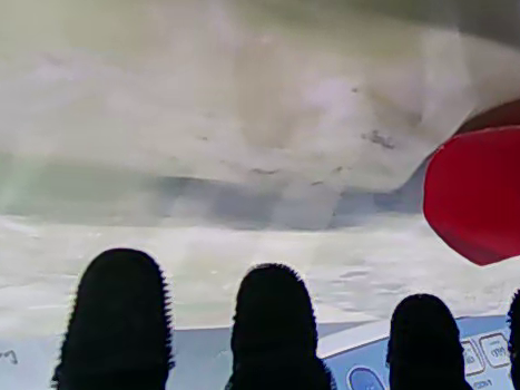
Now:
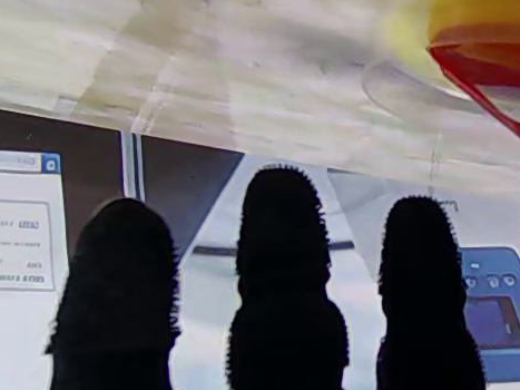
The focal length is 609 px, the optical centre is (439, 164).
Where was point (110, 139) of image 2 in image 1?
out of view
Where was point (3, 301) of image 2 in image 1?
out of view
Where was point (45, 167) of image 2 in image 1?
out of view
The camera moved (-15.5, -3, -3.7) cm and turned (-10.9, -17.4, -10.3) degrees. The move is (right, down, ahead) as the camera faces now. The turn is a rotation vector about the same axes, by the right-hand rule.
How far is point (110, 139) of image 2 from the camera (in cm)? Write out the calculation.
In image 1: out of view, so can't triangulate
Depth ≈ 41.2 cm
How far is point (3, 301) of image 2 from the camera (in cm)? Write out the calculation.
In image 1: out of view, so can't triangulate
Depth ≈ 38.8 cm
